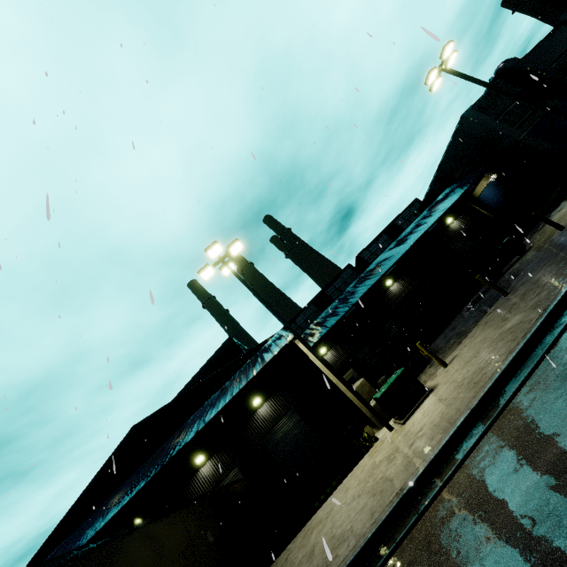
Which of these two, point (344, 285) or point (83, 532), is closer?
point (83, 532)

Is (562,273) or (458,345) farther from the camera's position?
(458,345)

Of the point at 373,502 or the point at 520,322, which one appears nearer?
the point at 373,502

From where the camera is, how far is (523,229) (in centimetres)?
2319

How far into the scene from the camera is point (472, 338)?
10.1 metres

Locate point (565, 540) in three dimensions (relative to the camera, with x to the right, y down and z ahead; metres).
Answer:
(2.58, 2.35, 2.59)

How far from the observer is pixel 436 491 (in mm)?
4887

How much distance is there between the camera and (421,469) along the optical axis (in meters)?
5.39

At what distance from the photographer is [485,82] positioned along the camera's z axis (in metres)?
15.2

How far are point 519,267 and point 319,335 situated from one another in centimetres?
1245

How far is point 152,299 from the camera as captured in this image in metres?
2.87

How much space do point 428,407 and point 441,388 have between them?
83cm

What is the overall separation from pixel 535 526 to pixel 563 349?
3542 millimetres

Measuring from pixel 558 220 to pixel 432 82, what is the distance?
34.3ft

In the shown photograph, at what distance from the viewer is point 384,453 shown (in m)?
8.38

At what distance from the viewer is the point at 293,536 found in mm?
14266

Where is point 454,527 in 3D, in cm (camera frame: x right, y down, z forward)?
(238, 338, 393)

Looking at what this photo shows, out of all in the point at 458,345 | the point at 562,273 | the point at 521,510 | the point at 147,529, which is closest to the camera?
the point at 521,510

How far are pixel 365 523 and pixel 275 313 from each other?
733 cm

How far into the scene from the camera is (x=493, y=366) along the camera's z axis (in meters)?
6.46

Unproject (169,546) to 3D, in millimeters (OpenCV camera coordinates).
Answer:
(-3796, 8759, 9453)

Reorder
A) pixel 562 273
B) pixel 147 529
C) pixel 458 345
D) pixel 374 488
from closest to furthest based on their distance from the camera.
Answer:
pixel 374 488
pixel 562 273
pixel 147 529
pixel 458 345

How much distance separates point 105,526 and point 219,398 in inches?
278
